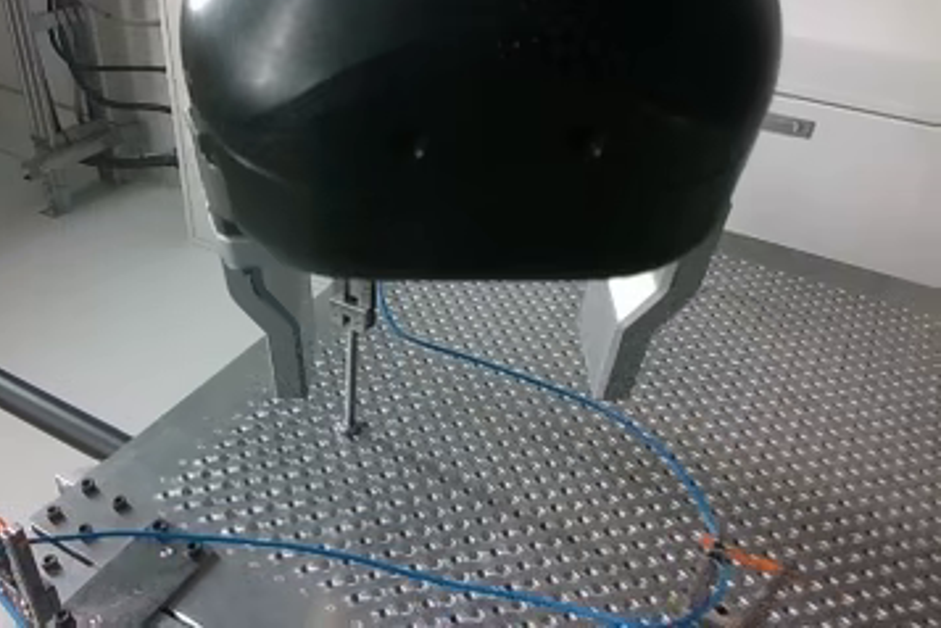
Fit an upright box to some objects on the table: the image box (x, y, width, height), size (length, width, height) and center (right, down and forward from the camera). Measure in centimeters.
metal post: [343, 330, 21, 108], [1.1, 1.0, 8.8], [-8.9, 5.6, 59.9] cm

